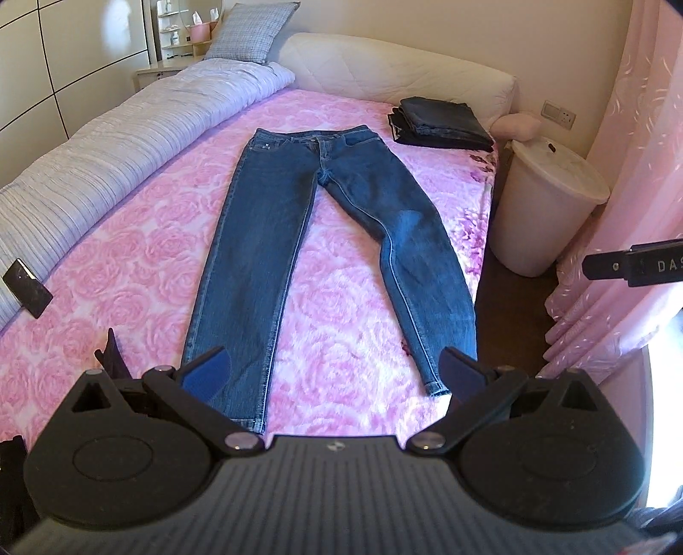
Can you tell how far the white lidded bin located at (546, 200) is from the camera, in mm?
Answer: around 1055 millimetres
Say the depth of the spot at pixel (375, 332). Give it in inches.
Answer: around 22.0 inches
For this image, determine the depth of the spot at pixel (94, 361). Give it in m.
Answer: around 0.470 metres
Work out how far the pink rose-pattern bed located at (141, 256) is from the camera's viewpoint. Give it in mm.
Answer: around 646 millimetres
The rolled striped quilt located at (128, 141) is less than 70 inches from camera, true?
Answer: yes
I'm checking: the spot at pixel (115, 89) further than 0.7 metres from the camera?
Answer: yes
